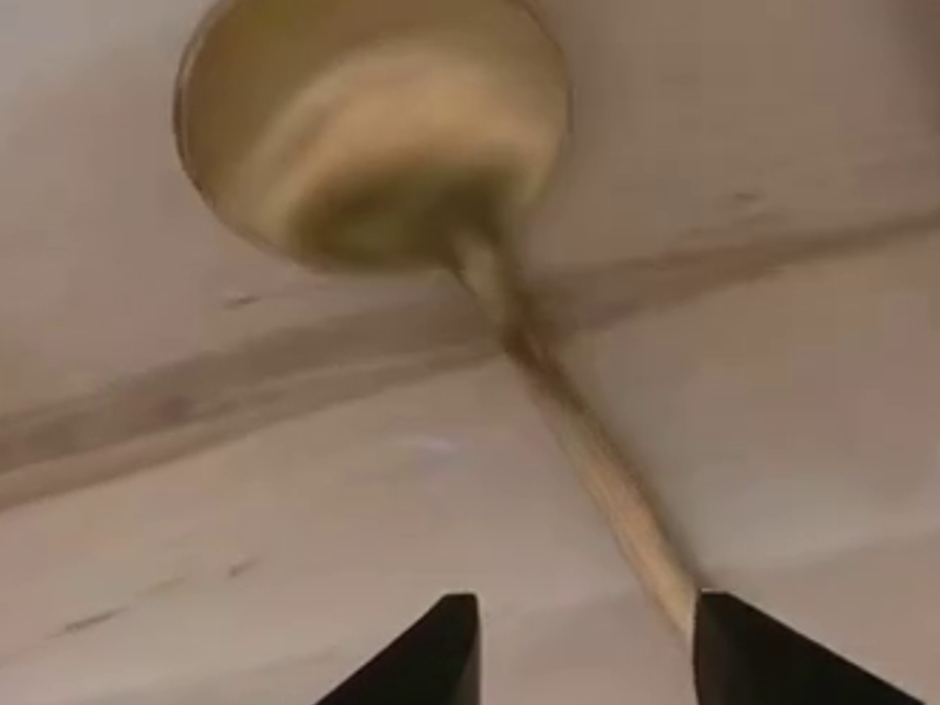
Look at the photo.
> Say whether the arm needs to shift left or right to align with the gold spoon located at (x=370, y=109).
left
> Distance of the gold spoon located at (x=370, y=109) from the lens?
9.0 cm
